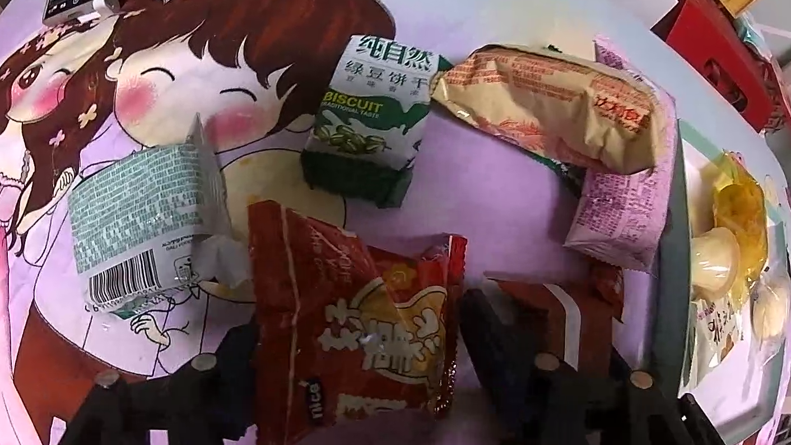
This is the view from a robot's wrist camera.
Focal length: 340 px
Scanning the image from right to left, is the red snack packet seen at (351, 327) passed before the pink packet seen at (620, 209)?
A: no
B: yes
A: no

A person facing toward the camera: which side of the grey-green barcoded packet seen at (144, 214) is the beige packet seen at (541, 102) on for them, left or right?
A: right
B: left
B: left

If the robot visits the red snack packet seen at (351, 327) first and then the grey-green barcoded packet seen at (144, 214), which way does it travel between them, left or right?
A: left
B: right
A: left

